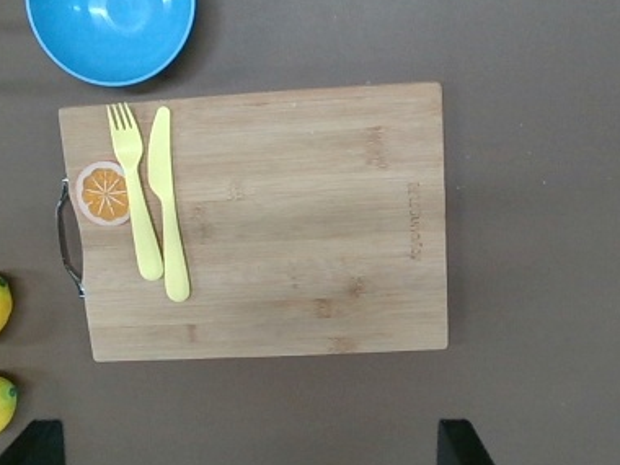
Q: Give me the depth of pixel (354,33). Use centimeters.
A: 52.9cm
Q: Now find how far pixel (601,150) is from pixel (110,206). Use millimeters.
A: 430mm
